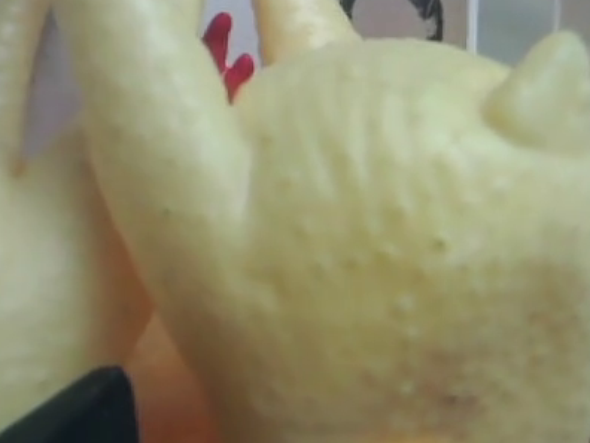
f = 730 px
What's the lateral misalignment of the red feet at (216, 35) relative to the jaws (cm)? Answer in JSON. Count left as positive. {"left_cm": 5.3}
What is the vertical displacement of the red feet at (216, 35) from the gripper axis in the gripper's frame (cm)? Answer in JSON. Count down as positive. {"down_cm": -4.6}
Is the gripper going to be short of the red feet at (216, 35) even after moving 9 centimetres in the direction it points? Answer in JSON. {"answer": true}
